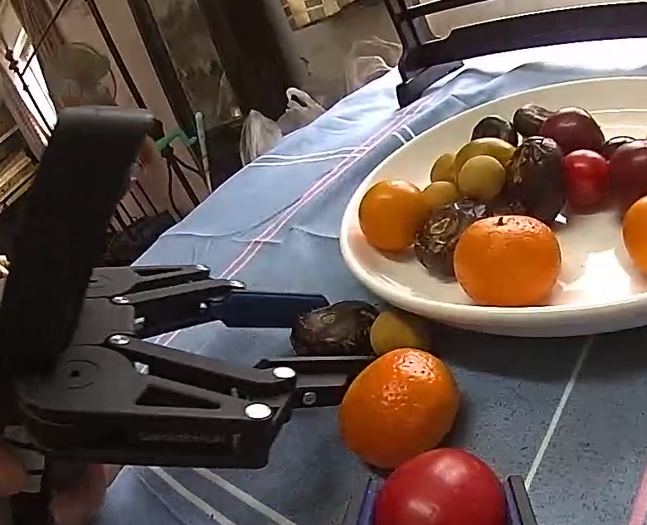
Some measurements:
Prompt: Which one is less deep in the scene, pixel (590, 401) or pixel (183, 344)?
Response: pixel (590, 401)

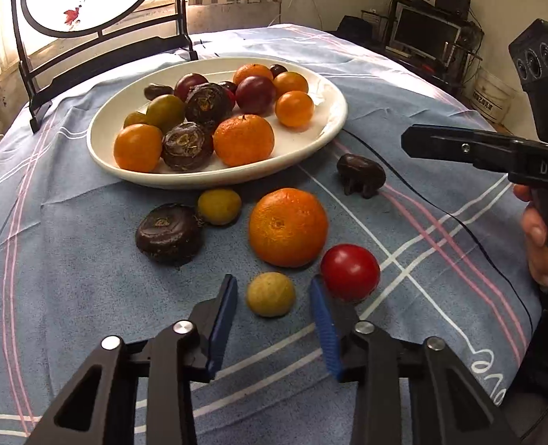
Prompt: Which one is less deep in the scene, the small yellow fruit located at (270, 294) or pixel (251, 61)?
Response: small yellow fruit located at (270, 294)

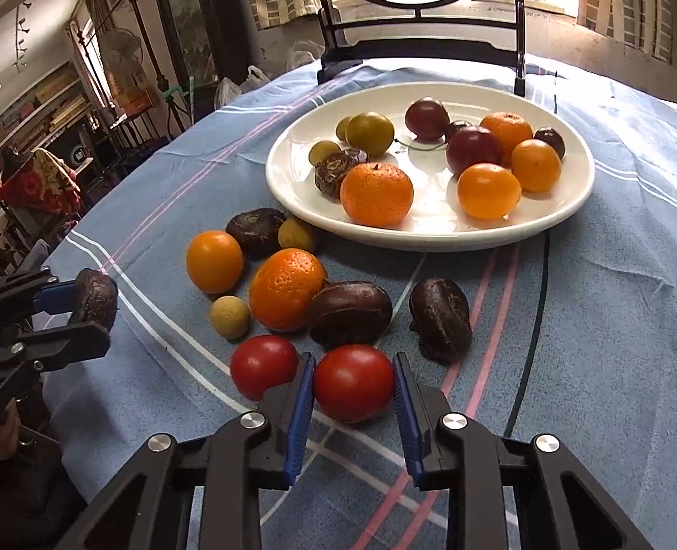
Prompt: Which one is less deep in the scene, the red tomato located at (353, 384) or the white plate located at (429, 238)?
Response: red tomato

